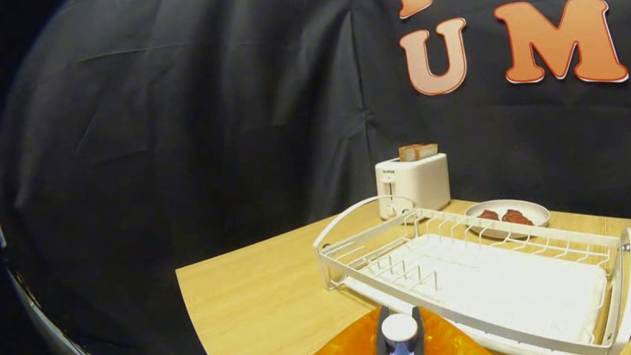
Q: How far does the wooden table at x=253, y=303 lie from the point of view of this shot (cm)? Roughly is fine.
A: 42 cm.
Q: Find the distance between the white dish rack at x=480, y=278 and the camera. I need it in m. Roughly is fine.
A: 0.32 m.
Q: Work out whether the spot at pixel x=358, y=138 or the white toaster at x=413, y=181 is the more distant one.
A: The spot at pixel x=358, y=138.
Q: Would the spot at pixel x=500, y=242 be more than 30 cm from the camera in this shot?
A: Yes.
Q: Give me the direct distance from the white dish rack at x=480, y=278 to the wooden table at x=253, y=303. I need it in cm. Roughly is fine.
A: 36 cm.
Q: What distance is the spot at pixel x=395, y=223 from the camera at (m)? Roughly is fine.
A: 0.47 m.
